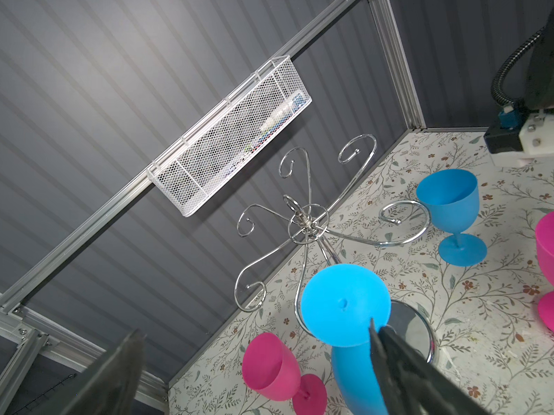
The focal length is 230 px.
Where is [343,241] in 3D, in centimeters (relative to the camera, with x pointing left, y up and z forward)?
(-18.7, -9.1, 68.8)

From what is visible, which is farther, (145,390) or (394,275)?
(145,390)

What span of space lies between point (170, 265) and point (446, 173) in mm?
657

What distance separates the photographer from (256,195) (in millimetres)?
691

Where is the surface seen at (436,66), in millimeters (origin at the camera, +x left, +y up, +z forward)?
(-466, 390, 731)

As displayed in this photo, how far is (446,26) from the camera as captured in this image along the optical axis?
25.38 inches

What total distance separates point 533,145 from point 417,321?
1.017 feet

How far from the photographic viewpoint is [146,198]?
0.55 meters

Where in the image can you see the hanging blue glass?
(344,305)

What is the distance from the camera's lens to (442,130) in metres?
0.77

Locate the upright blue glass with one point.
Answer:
(446, 205)

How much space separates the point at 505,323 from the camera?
397 millimetres

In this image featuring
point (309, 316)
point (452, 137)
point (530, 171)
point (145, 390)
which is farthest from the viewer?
point (452, 137)

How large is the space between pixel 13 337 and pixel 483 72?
4.177 feet

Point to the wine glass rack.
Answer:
[306, 219]

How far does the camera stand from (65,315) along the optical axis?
0.53 m

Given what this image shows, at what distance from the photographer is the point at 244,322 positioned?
2.217 feet

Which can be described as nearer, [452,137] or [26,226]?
[26,226]

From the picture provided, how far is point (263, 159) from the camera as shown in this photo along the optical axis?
0.68 m

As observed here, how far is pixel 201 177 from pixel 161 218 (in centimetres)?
19.4
